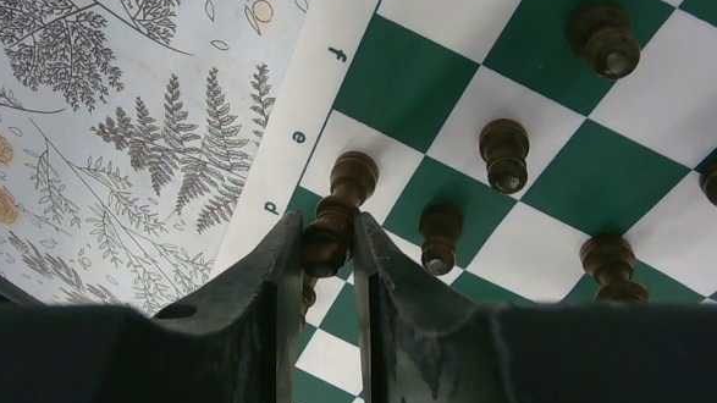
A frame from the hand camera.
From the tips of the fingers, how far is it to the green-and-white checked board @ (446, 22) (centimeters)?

7.2 centimeters.

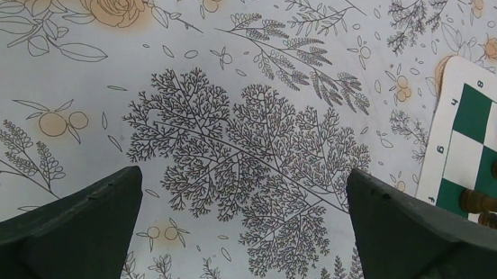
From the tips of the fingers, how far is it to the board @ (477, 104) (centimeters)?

22.2 centimeters.

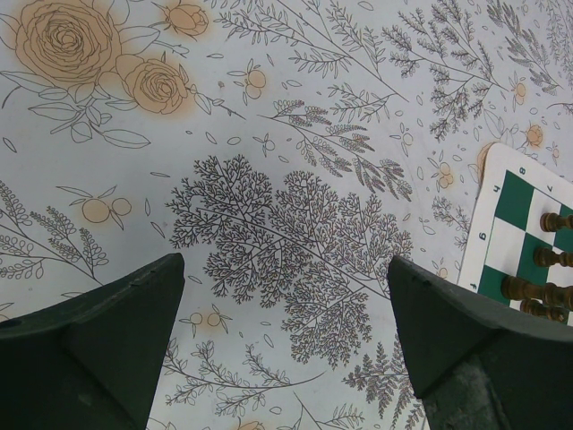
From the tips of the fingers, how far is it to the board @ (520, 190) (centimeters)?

22.3 centimeters.

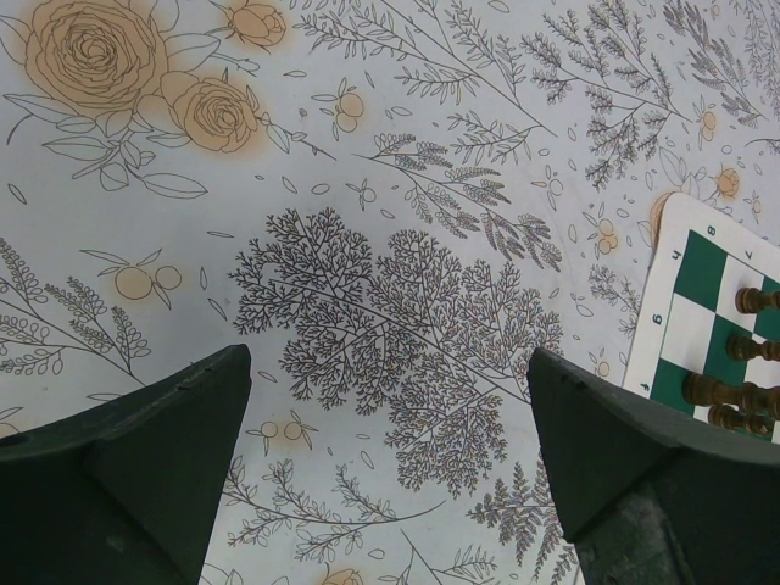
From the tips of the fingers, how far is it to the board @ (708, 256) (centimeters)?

22.4 centimeters.

